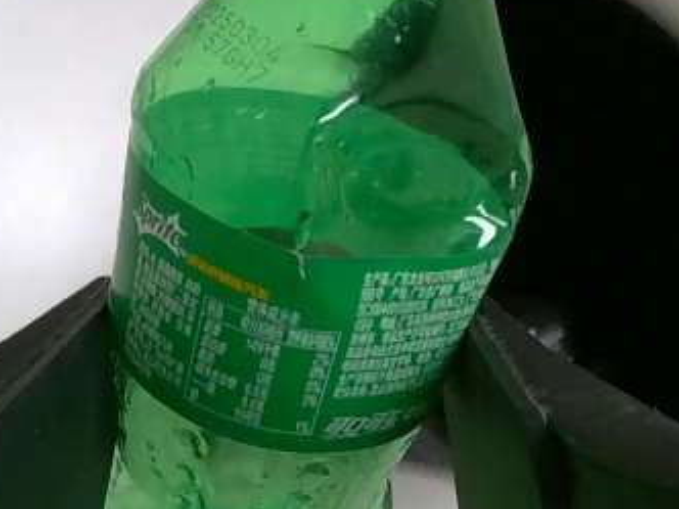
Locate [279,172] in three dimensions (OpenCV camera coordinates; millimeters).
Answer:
(-7, -10, 93)

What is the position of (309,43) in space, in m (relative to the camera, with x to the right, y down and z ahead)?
(-0.004, -0.025, 0.094)

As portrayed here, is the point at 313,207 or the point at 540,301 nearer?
the point at 313,207

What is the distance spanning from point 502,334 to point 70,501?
0.059 m

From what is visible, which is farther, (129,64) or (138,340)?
(129,64)

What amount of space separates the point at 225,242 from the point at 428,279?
0.026 metres

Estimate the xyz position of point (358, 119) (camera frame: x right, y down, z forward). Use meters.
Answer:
(0.002, -0.016, 0.094)

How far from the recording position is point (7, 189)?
0.501 m

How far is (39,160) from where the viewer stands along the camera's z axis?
514mm

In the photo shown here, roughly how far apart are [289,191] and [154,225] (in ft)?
0.066

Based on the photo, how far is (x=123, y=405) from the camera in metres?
0.110

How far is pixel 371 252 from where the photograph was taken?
9.6cm

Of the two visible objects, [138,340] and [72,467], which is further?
[138,340]

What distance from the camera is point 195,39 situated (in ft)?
0.327

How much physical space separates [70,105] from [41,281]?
0.398ft

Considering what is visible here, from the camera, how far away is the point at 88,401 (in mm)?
92

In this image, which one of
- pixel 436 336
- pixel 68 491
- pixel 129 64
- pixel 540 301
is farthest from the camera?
pixel 129 64

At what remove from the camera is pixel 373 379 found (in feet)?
0.356

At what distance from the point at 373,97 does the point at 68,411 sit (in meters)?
0.049

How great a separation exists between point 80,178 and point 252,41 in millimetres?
458

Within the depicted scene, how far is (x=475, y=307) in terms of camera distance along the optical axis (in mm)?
116

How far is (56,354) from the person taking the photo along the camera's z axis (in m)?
0.103

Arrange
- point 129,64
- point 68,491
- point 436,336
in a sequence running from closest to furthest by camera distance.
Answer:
point 68,491 → point 436,336 → point 129,64
